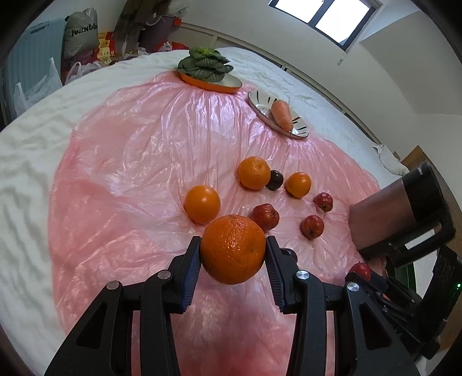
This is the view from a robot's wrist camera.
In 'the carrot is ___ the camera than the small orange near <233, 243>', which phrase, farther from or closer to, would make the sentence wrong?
closer to
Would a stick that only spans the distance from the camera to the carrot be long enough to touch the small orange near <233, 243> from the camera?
yes
